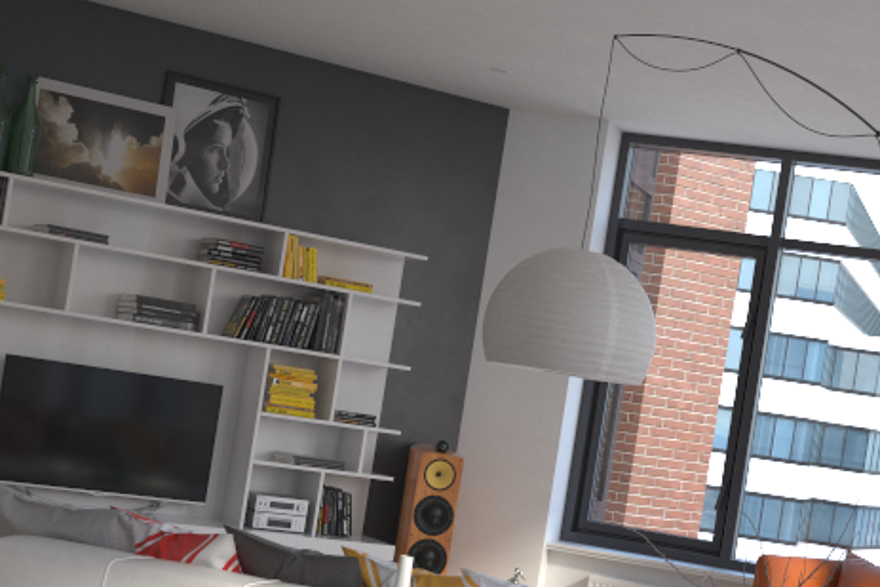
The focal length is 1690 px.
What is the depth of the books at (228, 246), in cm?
868.1
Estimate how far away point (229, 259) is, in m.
8.665
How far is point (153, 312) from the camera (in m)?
8.451
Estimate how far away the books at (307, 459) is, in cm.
897.1
